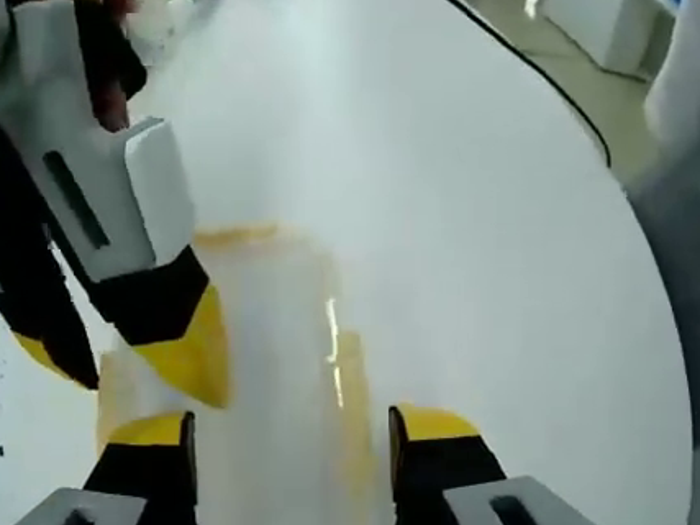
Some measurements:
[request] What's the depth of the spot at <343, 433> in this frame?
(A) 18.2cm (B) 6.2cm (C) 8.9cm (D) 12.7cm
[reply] (A)
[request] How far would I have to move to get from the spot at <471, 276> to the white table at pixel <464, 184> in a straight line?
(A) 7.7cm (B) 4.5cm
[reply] (A)
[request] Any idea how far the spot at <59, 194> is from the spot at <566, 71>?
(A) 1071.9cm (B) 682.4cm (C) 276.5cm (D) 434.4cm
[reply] (C)
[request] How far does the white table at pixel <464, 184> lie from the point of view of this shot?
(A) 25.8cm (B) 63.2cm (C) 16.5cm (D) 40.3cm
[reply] (A)
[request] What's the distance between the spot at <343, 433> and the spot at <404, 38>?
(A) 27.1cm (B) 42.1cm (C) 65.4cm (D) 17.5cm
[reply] (B)
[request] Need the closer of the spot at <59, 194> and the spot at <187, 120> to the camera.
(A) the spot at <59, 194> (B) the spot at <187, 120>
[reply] (A)
